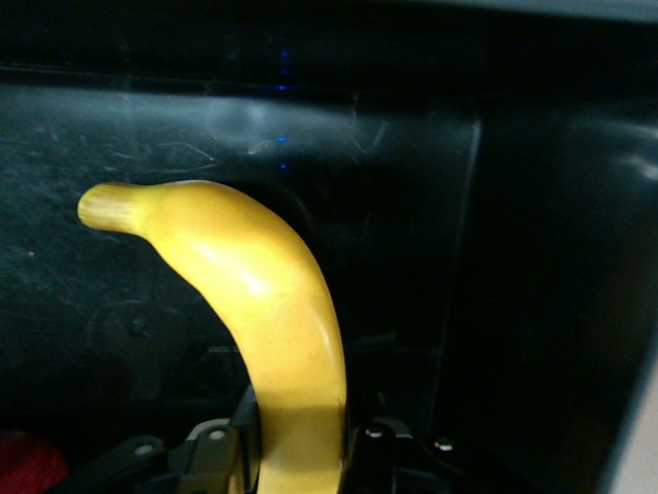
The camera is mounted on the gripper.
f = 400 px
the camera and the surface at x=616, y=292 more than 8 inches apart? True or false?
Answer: False
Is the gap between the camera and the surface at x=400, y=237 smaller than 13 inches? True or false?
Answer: True
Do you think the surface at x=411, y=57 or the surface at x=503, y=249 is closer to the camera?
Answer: Closer: the surface at x=411, y=57
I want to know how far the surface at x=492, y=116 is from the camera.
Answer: I'd say 6.3 inches.
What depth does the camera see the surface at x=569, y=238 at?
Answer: Approximately 5.2 inches.
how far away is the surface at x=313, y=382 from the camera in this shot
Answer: I'd estimate 5.1 inches.
